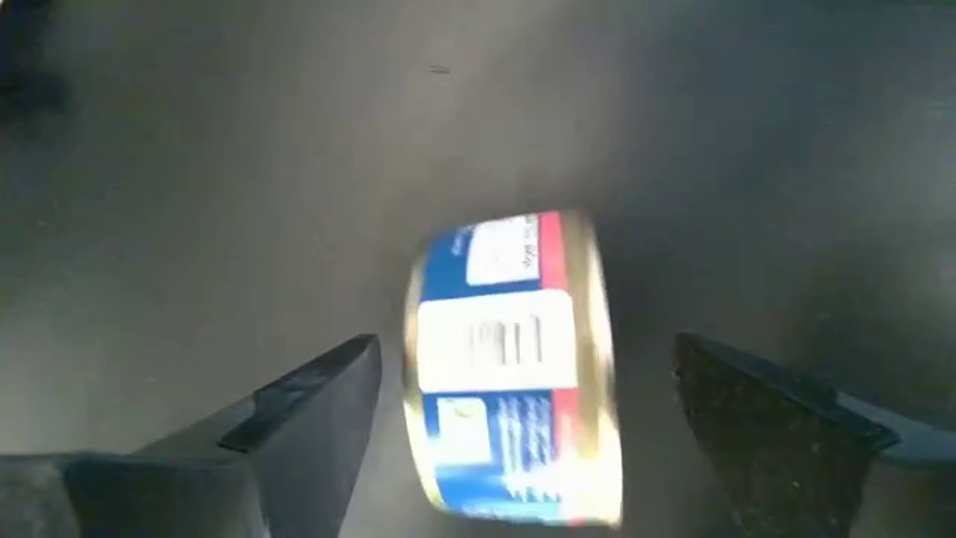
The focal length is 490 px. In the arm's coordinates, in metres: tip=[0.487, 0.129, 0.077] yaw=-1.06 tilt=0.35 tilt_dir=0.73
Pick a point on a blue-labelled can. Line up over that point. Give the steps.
Blue-labelled can: pixel (508, 366)
Going straight down, the gripper lands at: (532, 351)
Gap right in the image ≈ -0.005 m
Gap up in the image ≈ -0.003 m
Image right, in the arm's axes = (cos(yaw), sin(yaw)) = (cos(-1.06), sin(-1.06)) = (0.489, -0.872)
Image up, in the arm's axes = (-sin(yaw), cos(yaw)) = (0.872, 0.489)
Move = gap right · image right + gap up · image up = -0.005 · (0.489, -0.872) + (-0.003) · (0.872, 0.489) = (-0.005, 0.003) m
Goal = tip + move = (0.487, 0.129) + (-0.005, 0.003) = (0.482, 0.132) m
Distance to move = √((-0.005)² + 0.003²) = 0.006 m
Already lined up (within 0.02 m)? 0.006 < 0.02, so yes
